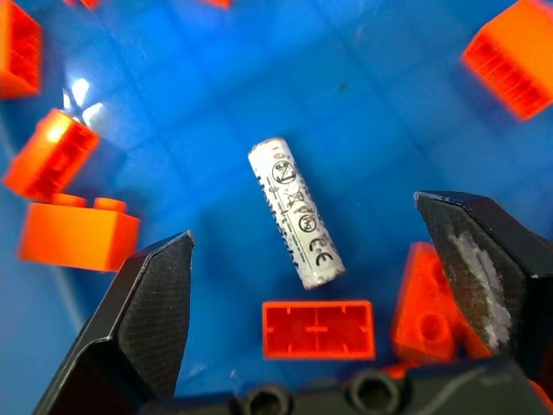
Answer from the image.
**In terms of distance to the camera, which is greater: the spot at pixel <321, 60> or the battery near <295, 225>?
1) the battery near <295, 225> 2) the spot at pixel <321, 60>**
2

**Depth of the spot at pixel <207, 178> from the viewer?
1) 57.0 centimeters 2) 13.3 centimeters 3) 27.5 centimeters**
2

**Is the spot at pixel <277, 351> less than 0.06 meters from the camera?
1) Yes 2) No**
2

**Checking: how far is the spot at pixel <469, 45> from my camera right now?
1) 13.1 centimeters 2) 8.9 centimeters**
1

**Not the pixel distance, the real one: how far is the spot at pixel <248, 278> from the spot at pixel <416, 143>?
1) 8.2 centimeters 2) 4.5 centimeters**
1

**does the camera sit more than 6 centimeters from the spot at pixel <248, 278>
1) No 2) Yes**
2

